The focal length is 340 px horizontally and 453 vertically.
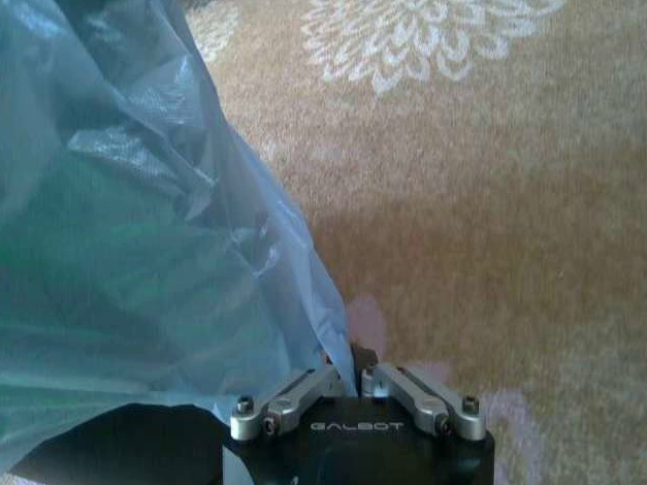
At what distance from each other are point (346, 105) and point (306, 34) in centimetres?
21.1

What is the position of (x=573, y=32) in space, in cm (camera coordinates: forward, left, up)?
(40.4, -30.3, 19.1)

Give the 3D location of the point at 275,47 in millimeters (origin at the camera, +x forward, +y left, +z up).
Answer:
(629, 90, 271)

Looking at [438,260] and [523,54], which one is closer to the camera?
[438,260]

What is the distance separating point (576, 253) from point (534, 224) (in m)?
0.037

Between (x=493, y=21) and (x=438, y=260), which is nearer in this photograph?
(x=438, y=260)

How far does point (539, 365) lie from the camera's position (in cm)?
24.1

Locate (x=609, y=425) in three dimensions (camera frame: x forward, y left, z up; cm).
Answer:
(21.3, -18.5, -8.9)

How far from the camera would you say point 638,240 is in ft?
0.864

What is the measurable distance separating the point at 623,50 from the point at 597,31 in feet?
0.127

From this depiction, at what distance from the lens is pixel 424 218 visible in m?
0.336

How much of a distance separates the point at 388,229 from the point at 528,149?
0.513 feet

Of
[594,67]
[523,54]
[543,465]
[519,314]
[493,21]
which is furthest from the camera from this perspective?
[493,21]

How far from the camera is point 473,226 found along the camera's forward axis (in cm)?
31.5

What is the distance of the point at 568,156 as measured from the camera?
321 millimetres

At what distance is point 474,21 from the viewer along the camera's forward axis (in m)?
0.477

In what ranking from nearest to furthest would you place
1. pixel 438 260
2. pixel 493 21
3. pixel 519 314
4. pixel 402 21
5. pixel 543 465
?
pixel 543 465 → pixel 519 314 → pixel 438 260 → pixel 493 21 → pixel 402 21

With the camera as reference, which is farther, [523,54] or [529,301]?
[523,54]

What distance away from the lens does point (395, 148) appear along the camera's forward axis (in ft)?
1.310

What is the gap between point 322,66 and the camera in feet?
1.785

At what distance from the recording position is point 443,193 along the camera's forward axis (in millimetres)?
344

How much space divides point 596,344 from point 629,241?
7.9 cm

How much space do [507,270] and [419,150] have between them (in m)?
0.149
